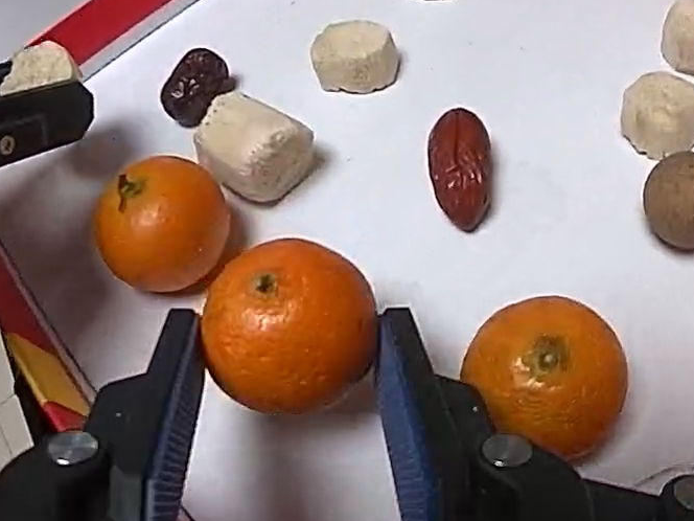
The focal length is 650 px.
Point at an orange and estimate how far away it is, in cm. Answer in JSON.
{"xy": [288, 326], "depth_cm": 10.5}
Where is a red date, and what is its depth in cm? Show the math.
Location: (461, 167)
Edge pixels: (429, 172), (493, 168)
Size in pixels = √((493 - 429)² + (172 - 168)²) = 64 px
Real size ≈ 1.6 cm
Distance from the camera = focal length × real size / size in pixels = 650 × 1.6 / 64 = 16.2 cm
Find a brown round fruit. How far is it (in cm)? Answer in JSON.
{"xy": [685, 199], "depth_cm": 12.3}
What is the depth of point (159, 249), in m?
0.149
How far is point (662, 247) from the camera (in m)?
0.134
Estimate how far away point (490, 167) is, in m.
0.165
